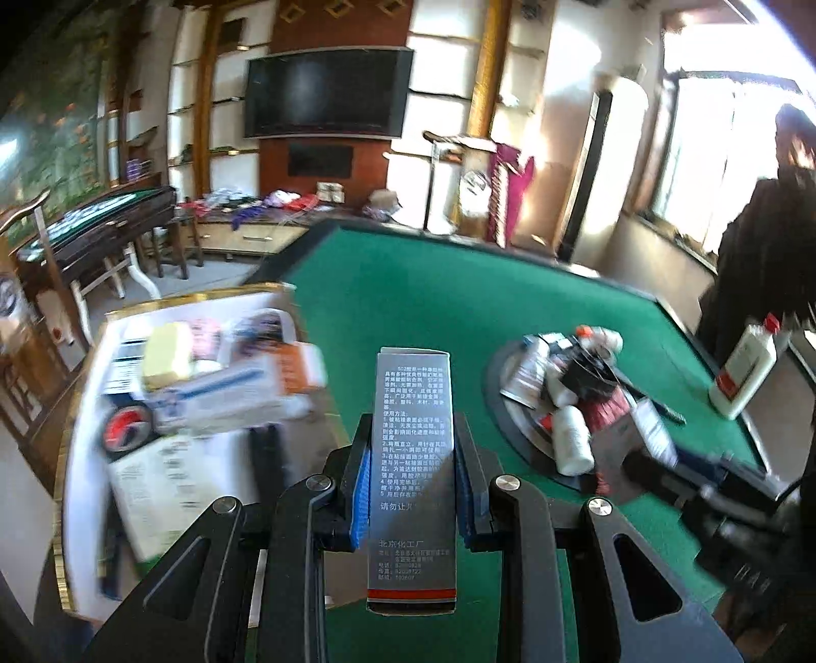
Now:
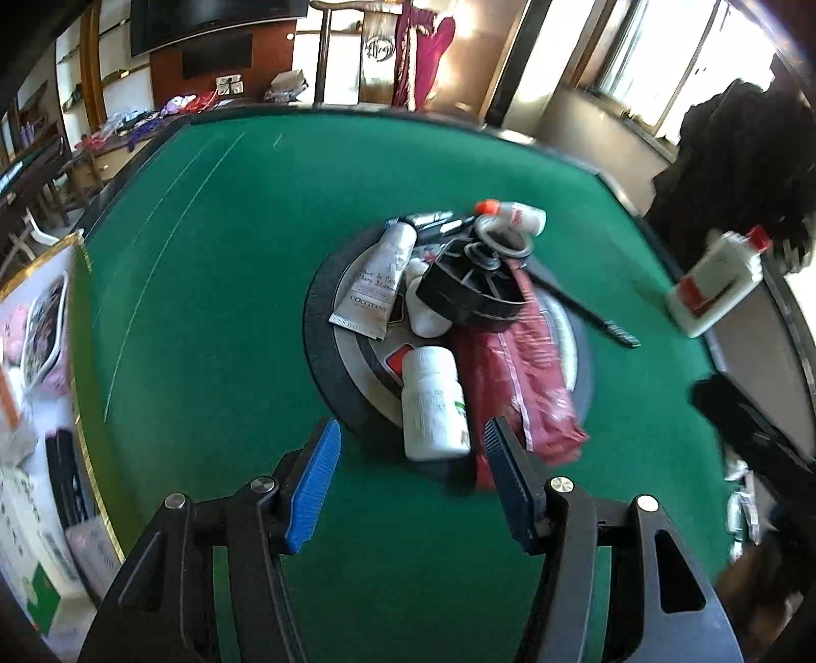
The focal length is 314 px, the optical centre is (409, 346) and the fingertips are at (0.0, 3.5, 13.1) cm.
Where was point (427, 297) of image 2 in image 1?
[566, 380]
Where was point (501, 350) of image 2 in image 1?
[605, 414]
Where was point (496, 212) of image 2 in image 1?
[590, 335]
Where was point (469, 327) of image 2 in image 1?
[586, 400]
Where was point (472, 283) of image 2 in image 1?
[591, 371]
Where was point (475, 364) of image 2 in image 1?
[592, 422]
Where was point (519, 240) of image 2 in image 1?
[607, 354]
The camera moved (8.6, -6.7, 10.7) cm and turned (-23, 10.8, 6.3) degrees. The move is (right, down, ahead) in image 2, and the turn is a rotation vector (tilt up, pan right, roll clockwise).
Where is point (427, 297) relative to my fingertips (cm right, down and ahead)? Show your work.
Same point in image 1: (566, 380)
Lens distortion: too large to triangulate
Depth by eye ≈ 18.1 cm
Right of the camera = (x - centre x) · depth / focal length = (427 - 409) · 18.1 / 314 = 1.0 cm
Down from the camera = (y - centre y) · depth / focal length = (297 - 346) · 18.1 / 314 = -2.8 cm
Offset = (right, down, depth) - fingertips = (1.0, -2.8, 18.1) - (0.0, 3.5, 13.1) = (1.0, -6.3, 5.0) cm
Between the fingers? no
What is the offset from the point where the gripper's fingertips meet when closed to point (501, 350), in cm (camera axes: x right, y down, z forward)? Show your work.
Same point in image 1: (605, 414)
Lens distortion: too large to triangulate
Depth by eye ≈ 18.5 cm
Right of the camera ≈ 5.6 cm
Down from the camera ≈ 0.3 cm
Offset = (right, down, depth) - fingertips = (5.6, 0.3, 18.5) - (0.0, 3.5, 13.1) = (5.6, -3.2, 5.4) cm
Between the fingers? no
